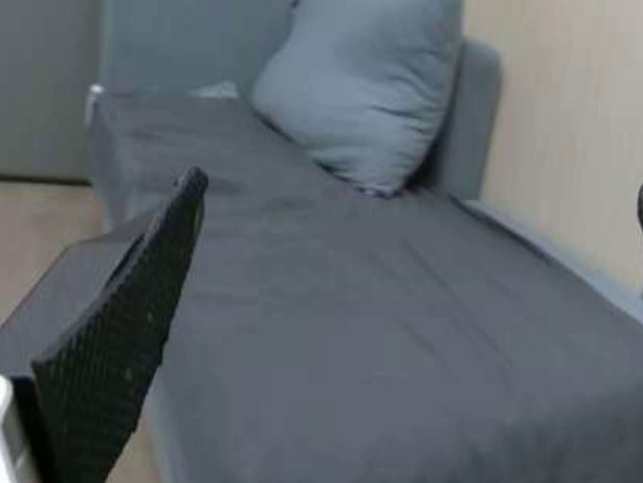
Is it more than 200 cm from the camera to the point at x=550, y=87? Reply YES or NO.
=> NO
Please determine how far apart the point at x=86, y=441 and the point at x=550, y=87 are.
=> 111.6 cm
Let me know the depth of the point at x=86, y=441.
=> 8.5 cm
Who's closer to the camera, the point at x=580, y=297 or the point at x=409, y=23?
=> the point at x=580, y=297
